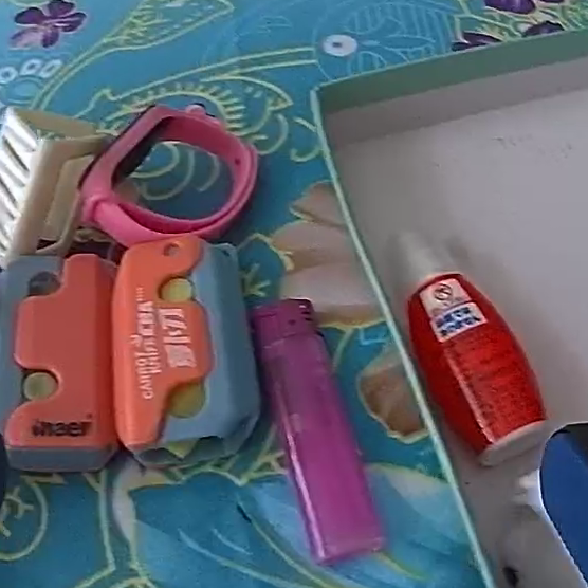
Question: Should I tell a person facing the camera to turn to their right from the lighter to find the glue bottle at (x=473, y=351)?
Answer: no

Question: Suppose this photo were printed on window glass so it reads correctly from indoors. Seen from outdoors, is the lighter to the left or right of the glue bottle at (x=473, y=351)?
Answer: right

